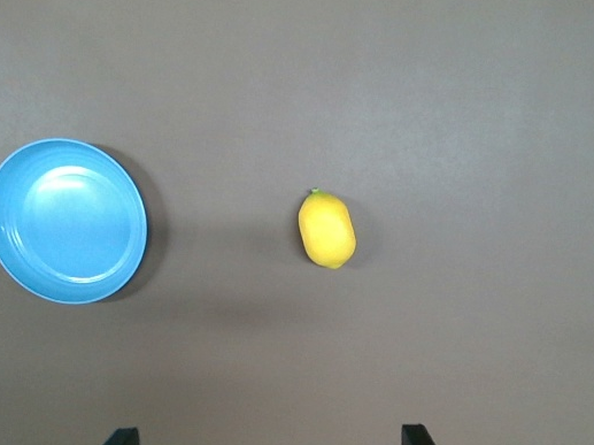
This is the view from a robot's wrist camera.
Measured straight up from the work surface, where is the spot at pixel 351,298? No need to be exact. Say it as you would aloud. zero centimetres
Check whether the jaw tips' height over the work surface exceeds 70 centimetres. no
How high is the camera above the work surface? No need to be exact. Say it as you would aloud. fifty-four centimetres
